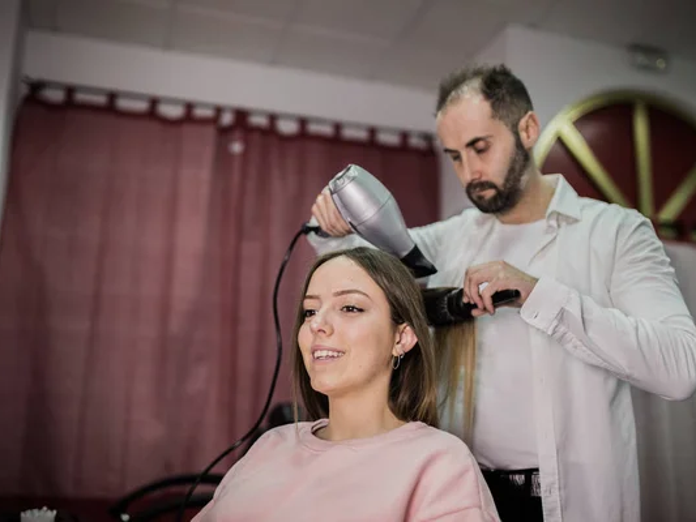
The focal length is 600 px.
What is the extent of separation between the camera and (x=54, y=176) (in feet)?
10.6

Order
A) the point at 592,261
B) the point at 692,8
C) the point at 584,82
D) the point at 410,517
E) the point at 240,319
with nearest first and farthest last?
the point at 410,517 < the point at 592,261 < the point at 692,8 < the point at 584,82 < the point at 240,319

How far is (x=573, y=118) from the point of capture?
217 cm

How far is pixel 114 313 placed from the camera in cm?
320

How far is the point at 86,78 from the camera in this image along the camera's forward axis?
11.1ft

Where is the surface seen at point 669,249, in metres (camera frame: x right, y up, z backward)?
(1.02, 0.04, -1.92)

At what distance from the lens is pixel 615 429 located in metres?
1.32

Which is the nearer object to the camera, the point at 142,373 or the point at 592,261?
the point at 592,261

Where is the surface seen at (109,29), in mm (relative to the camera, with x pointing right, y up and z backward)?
(-1303, 1264, -3288)

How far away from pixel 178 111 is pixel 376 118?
1192 millimetres

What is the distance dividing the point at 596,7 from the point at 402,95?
157 cm

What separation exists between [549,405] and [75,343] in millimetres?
2592

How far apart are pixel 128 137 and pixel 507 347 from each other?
8.91ft

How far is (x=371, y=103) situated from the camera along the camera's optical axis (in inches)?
147

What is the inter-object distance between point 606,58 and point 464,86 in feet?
5.99

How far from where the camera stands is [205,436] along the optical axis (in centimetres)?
319

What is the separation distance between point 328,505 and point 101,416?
2381mm

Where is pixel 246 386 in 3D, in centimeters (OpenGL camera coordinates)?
(-56, -69, -329)

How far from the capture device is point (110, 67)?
3.42m

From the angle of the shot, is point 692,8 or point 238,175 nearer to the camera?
point 692,8

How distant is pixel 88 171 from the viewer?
10.8 ft

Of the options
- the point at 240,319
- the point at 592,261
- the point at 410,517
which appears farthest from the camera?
the point at 240,319

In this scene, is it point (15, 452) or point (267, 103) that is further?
point (267, 103)
